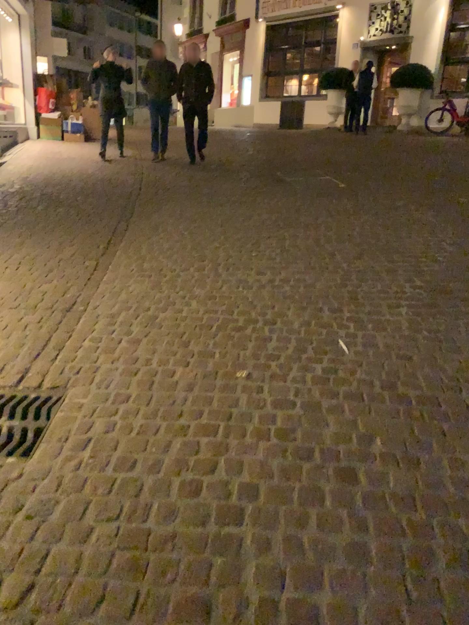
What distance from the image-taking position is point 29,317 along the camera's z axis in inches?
124

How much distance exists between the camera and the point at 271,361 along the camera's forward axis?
2.68 metres

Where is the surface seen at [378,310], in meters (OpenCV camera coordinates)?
(0.92, 0.03, 3.28)

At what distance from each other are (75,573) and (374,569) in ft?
2.89

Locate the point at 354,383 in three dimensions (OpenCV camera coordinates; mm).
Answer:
(579, 373, 2488)

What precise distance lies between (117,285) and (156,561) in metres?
2.34

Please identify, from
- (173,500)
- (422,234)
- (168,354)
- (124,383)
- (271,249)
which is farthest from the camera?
(422,234)

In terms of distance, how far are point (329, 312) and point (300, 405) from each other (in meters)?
1.05

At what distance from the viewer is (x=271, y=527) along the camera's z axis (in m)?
1.69

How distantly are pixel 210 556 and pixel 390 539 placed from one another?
1.88ft

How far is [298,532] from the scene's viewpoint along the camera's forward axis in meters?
1.67

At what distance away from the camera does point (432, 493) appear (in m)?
1.82

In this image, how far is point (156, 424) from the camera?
7.24ft

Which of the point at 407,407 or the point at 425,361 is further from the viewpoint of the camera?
the point at 425,361

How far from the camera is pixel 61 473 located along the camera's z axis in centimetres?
194

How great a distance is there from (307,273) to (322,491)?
2222mm

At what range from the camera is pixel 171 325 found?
3.07 meters

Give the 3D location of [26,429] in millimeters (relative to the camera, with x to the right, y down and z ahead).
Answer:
(-888, 533, 2227)

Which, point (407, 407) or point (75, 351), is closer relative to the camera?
point (407, 407)

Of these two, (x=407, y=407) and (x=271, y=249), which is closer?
(x=407, y=407)

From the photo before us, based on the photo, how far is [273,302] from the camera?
3.37m

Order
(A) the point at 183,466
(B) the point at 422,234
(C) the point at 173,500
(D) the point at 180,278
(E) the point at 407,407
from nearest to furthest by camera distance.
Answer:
(C) the point at 173,500 → (A) the point at 183,466 → (E) the point at 407,407 → (D) the point at 180,278 → (B) the point at 422,234

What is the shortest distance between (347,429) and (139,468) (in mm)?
858
